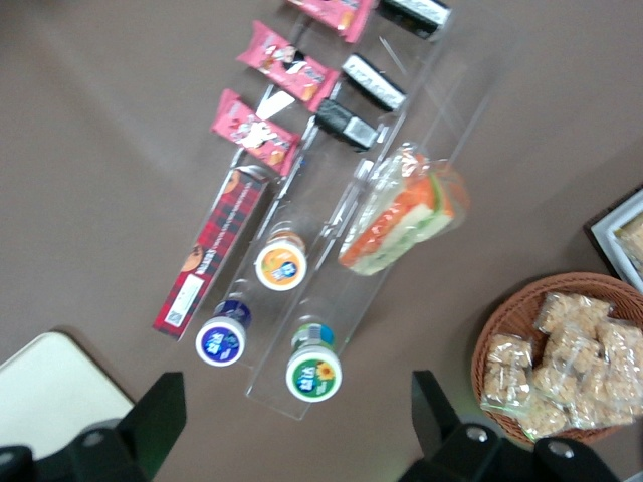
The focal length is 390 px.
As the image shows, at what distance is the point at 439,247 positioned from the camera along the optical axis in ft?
1.98

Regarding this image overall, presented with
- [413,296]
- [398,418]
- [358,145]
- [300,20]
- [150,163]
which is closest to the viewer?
[358,145]

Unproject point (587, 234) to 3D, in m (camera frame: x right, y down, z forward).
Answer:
(0.409, -0.011, 0.601)

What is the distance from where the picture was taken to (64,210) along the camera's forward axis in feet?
1.90

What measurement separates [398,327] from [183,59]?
0.52 metres

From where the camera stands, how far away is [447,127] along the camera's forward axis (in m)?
0.57

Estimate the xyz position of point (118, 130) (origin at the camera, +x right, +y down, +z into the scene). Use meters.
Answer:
(-0.303, -0.163, 0.559)

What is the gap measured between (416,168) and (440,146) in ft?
0.75

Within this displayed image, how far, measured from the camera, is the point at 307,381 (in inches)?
15.15

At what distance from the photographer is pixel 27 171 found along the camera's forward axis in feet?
1.86

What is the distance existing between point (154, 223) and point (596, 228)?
0.66 metres

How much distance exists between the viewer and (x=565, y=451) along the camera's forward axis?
8.7cm

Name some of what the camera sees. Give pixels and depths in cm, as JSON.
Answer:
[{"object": "blue-lidded cup", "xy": [222, 342], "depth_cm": 43.8}, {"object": "green-lidded cup", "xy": [313, 375], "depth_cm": 38.4}, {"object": "orange-lidded cup", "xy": [279, 265], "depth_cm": 42.3}]

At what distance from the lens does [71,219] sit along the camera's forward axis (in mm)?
582

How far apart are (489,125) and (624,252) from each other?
268 mm

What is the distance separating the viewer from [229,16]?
20.93 inches

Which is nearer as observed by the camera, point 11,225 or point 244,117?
point 244,117

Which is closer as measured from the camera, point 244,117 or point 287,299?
point 244,117
